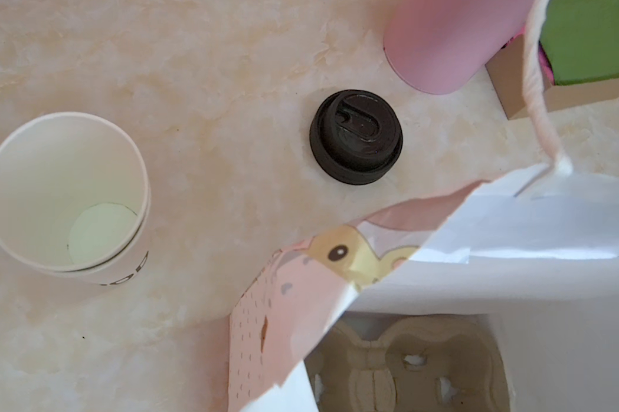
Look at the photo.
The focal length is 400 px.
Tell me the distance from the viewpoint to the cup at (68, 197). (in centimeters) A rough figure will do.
The cup at (68, 197) appears at a camera distance of 29 cm.
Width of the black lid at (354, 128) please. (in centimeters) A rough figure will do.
The black lid at (354, 128) has a width of 9 cm.
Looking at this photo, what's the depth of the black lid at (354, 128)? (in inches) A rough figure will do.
Measured from the camera, the black lid at (354, 128) is 15 in away.
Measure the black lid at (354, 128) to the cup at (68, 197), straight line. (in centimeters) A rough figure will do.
The estimated distance from the cup at (68, 197) to the black lid at (354, 128) is 25 cm.
